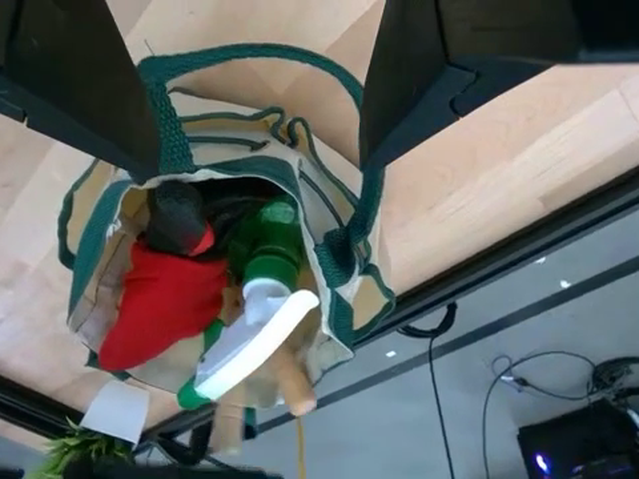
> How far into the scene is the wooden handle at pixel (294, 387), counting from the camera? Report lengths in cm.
24.3 centimetres from the camera.
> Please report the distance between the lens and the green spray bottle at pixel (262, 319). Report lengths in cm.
It's 22.0 centimetres away.
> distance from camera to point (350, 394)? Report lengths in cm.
I'd say 208.6 centimetres.
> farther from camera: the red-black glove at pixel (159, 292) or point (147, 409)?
Point (147, 409) is farther.
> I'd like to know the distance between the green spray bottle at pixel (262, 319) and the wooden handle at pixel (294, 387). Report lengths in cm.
Roughly 5.0 centimetres.
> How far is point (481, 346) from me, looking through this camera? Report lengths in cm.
Close to 179.7 centimetres.
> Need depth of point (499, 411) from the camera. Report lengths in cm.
211.2 centimetres.
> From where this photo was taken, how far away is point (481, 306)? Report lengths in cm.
Roughly 164.3 centimetres.
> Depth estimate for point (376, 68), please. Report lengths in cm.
The camera is 9.0 centimetres from point (376, 68).
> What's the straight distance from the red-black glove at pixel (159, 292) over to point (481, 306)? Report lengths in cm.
It's about 159.1 centimetres.
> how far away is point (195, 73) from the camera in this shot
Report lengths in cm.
About 27.9 centimetres.
